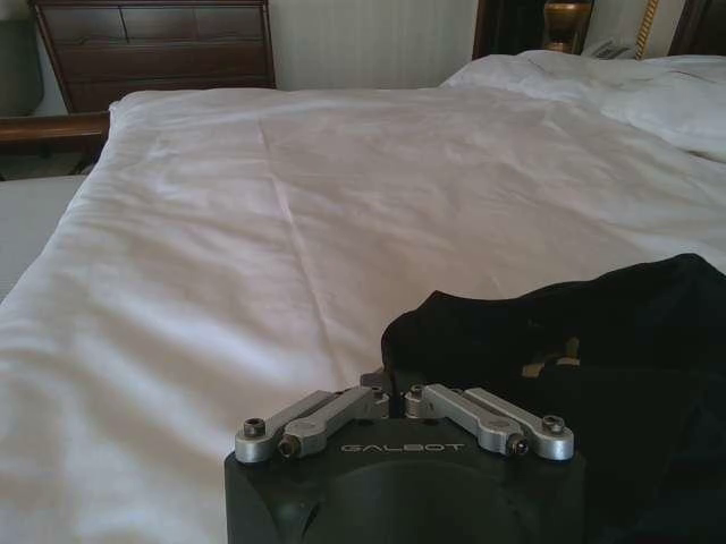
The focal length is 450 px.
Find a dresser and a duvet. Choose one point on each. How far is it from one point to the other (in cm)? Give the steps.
Dresser: pixel (159, 41), depth ≈ 239.2 cm
Duvet: pixel (285, 228), depth ≈ 52.7 cm
Difference across the image ≈ 158.8 cm
Depth difference = 239.2 - 52.7 = 186.5 cm
Distance = √(difference across the image² + depth difference²) = √(158.8² + 186.5²) = 244.9 cm
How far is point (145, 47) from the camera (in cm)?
238.9
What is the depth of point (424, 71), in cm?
336.1
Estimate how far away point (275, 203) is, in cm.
58.9
